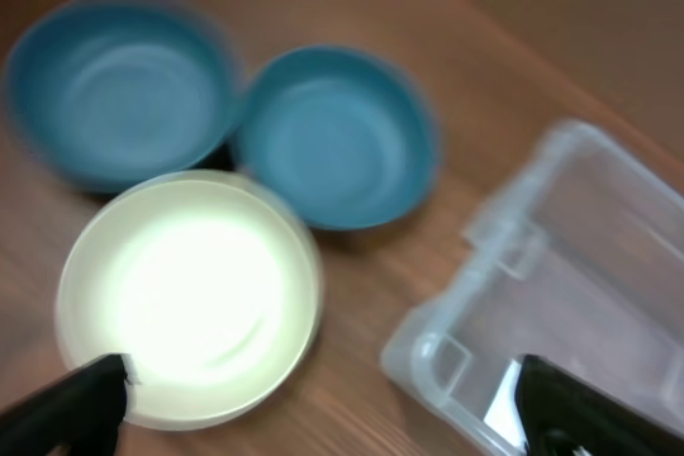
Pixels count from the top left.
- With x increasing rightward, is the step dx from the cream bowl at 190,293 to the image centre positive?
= yes
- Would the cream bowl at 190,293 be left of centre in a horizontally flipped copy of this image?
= no
